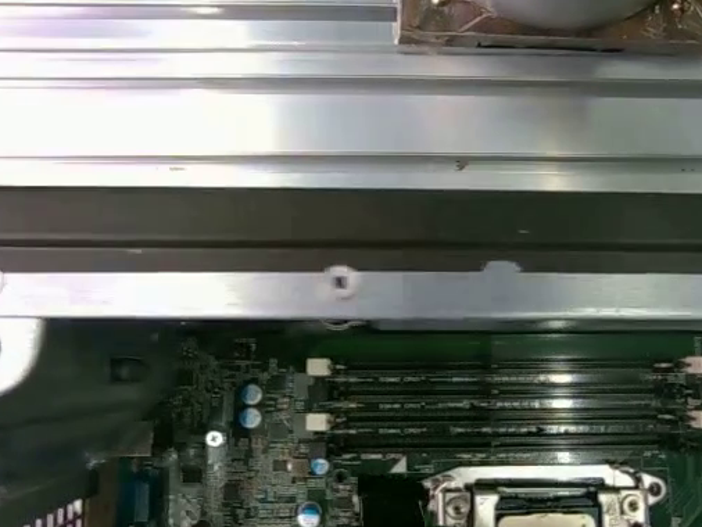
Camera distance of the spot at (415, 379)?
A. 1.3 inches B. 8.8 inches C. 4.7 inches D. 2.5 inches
B
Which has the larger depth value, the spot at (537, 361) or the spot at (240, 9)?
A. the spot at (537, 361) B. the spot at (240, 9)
B
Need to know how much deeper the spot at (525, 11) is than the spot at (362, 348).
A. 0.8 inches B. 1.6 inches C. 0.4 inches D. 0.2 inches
B
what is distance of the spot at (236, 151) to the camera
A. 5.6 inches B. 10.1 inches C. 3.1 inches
B
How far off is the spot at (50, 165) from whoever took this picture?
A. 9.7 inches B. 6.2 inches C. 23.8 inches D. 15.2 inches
A
